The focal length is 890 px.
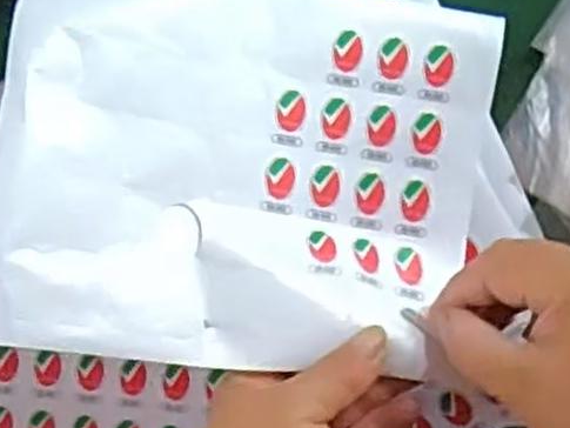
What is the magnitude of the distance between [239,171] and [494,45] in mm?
137

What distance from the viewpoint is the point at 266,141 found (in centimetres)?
42.1

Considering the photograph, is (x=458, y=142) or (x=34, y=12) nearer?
(x=34, y=12)

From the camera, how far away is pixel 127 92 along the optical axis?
15.83 inches

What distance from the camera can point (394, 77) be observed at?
427 millimetres

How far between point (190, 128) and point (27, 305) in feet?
0.361

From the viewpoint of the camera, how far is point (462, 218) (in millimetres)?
436

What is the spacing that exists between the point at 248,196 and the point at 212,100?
1.92 inches

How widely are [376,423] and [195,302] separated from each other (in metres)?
0.097

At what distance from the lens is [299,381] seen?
1.230ft

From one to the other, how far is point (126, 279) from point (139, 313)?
0.016 metres

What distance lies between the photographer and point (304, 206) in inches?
16.67

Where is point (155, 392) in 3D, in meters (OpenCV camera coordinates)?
(-0.066, 0.091, 0.455)

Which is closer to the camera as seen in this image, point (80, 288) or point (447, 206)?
point (80, 288)

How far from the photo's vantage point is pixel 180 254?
400 millimetres

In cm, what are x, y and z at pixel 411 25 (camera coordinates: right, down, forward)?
(6.1, -9.1, 42.6)

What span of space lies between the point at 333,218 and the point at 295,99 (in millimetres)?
60

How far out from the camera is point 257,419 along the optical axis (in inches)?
14.50

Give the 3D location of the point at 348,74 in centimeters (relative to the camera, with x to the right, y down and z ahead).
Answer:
(3.0, -6.7, 42.6)

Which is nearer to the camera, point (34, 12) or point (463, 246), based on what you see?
point (34, 12)

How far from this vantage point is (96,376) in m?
0.454
